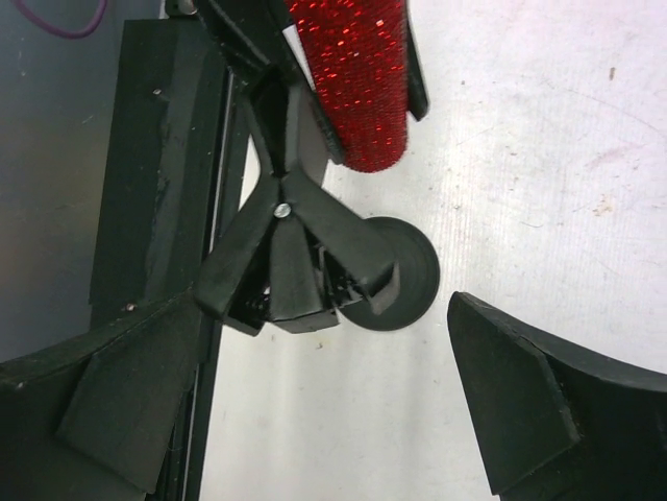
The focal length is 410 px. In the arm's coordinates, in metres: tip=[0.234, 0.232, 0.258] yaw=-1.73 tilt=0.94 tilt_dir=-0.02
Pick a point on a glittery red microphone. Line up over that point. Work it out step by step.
Glittery red microphone: at (352, 39)
Where the gripper would land: (323, 300)
Error right in the picture ~ 0.014 m
Error up in the picture ~ 0.085 m
Picture right, in the arm's axes = (cos(yaw), sin(yaw)) = (cos(-1.73), sin(-1.73)) = (-0.159, -0.987)
Picture up, in the arm's axes = (-sin(yaw), cos(yaw)) = (0.987, -0.159)
Move = error right * picture right + error up * picture up = 0.014 * (-0.159, -0.987) + 0.085 * (0.987, -0.159) = (0.082, -0.027) m
Target = tip + move = (0.234, 0.232) + (0.082, -0.027) = (0.316, 0.205) m
Length of the move = sqrt(0.082**2 + (-0.027)**2) = 0.086 m
Already lined up (within 0.02 m)? 0.086 >= 0.02, so no
